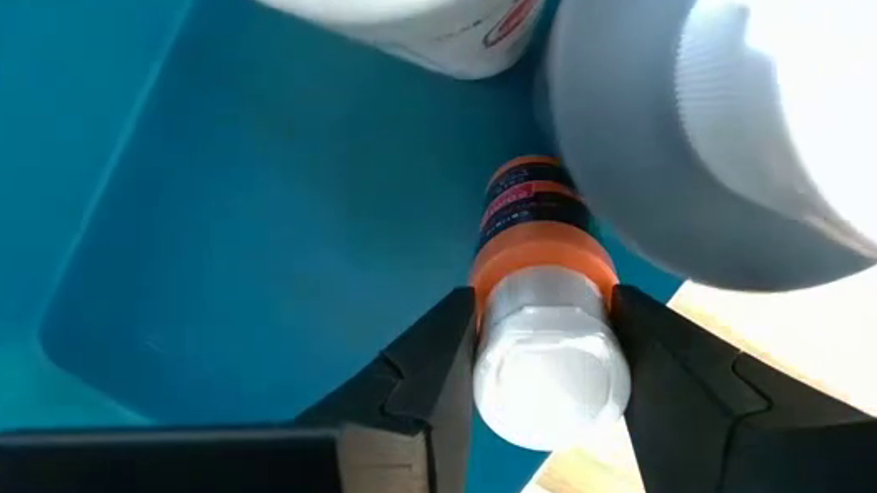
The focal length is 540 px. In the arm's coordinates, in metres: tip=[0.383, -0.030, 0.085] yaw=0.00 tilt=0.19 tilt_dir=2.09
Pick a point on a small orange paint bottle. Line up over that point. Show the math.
Small orange paint bottle: pixel (540, 287)
Spot straight below the gripper: (556, 313)
Gap right in the picture: about -0.003 m
Gap up in the picture: about 0.010 m
Picture right, in the arm's axes = (cos(yaw), sin(yaw)) = (cos(0.00), sin(0.00)) = (1.000, 0.000)
Picture up, in the arm's axes = (-sin(yaw), cos(yaw)) = (0.000, 1.000)
Move = gap right * picture right + gap up * picture up = -0.003 * (1.000, 0.000) + 0.010 * (0.000, 1.000) = (-0.003, 0.010) m
New position = tip + move = (0.383, -0.030) + (-0.003, 0.010) = (0.380, -0.020) m
Distance to move = sqrt((-0.003)^2 + 0.010^2) = 0.010 m
Lined up to begin with (within 0.02 m)? 0.010 < 0.02, so yes
